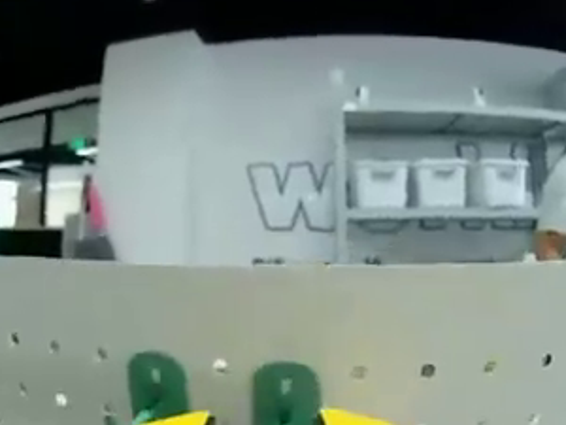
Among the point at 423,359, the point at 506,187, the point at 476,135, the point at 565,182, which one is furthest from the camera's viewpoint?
the point at 476,135

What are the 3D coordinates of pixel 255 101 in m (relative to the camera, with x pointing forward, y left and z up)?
(2.767, 0.189, 0.792)

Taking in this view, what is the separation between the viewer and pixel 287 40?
9.085 feet

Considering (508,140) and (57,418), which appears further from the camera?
(508,140)

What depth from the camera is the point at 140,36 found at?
108.59 inches

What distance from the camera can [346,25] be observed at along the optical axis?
2.679 m

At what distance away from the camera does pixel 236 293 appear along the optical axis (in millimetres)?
141

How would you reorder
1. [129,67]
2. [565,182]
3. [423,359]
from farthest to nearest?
[129,67], [565,182], [423,359]

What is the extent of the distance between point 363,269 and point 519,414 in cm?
9.3

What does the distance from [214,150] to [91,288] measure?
2694 mm

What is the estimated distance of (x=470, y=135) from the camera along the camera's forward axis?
8.012 ft

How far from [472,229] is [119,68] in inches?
109.45

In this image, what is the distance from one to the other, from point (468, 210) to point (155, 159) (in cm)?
200.6

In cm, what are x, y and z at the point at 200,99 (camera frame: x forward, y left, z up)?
(276.8, 58.5, 82.1)

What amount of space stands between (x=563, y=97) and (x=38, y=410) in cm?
304.5

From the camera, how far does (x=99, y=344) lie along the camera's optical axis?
0.481ft

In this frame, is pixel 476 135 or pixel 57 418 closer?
pixel 57 418

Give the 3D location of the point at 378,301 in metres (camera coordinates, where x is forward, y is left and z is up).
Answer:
(0.136, -0.034, -0.031)

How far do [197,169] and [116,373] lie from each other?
8.861 feet

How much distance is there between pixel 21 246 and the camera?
2.937 meters

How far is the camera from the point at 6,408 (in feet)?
0.499

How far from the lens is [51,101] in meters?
3.484
